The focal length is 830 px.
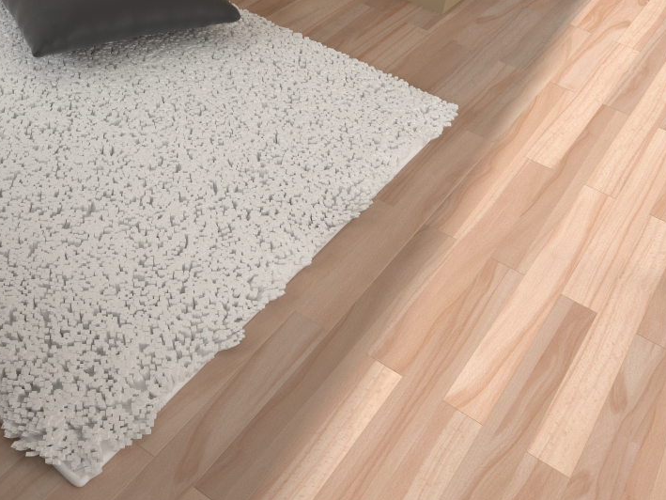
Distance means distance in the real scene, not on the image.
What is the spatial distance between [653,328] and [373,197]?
0.68 meters

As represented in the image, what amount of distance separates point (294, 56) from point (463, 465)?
4.22 ft

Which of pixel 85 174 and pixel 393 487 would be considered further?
pixel 85 174

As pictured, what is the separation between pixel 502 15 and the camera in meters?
2.79

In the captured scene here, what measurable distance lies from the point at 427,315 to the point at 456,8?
4.62 feet

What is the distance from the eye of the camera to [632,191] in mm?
2170

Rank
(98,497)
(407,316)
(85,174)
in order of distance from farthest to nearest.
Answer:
(85,174), (407,316), (98,497)

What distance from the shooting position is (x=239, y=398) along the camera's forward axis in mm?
1571

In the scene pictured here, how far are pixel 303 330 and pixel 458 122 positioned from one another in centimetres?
88

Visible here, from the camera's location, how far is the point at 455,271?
1.88 m

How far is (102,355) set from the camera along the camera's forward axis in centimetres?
159

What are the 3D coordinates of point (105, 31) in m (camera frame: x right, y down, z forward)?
(-0.60, -0.57, 2.12)

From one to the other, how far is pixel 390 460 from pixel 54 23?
4.48 ft

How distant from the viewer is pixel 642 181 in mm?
2204

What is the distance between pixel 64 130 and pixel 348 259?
0.77 m

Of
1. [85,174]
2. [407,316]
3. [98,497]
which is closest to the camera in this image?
[98,497]

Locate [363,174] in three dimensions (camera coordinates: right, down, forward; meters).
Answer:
(0.08, -0.18, 2.02)

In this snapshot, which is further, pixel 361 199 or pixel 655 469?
pixel 361 199

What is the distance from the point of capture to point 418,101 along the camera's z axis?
2273 mm

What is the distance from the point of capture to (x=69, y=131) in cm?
201

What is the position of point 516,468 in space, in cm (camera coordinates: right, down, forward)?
(32, 38, 155)

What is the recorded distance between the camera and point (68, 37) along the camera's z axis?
2067 mm

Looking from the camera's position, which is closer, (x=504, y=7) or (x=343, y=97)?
(x=343, y=97)
